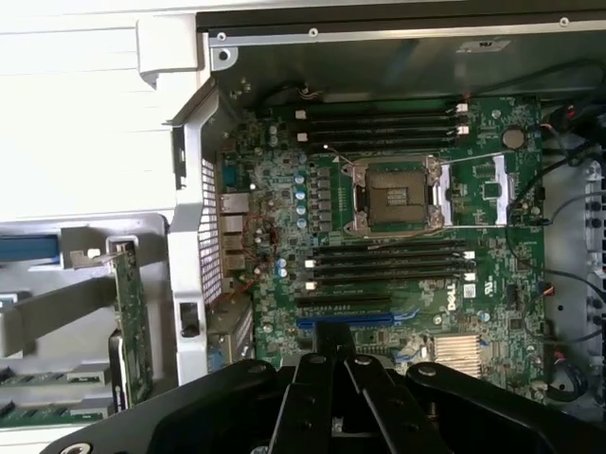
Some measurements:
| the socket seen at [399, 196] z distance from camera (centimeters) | 35.5 |
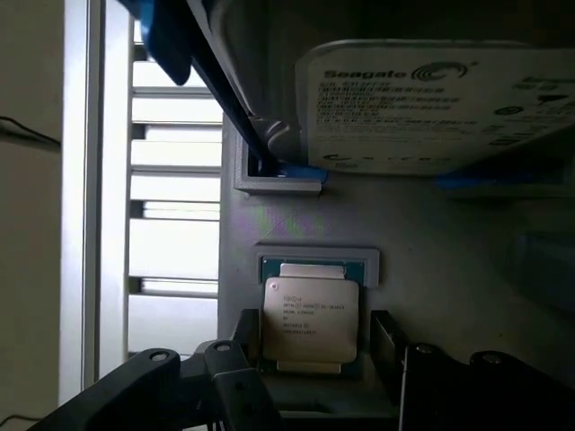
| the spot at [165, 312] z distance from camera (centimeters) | 17.9 |
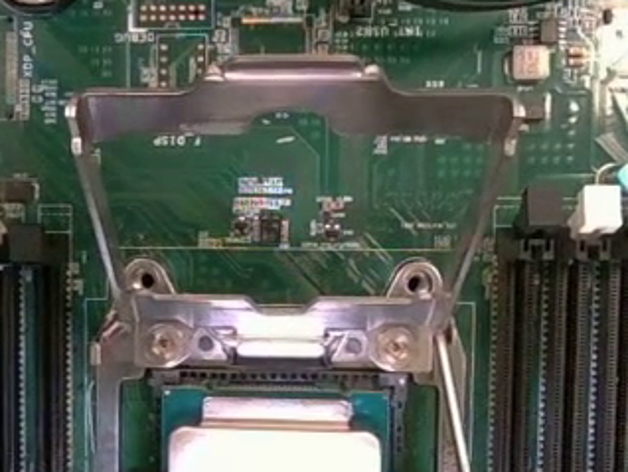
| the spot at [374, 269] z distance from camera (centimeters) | 16.4 |
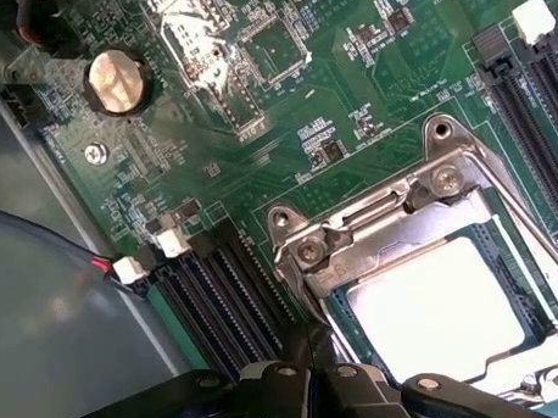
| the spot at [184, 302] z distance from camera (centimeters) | 17.2 |
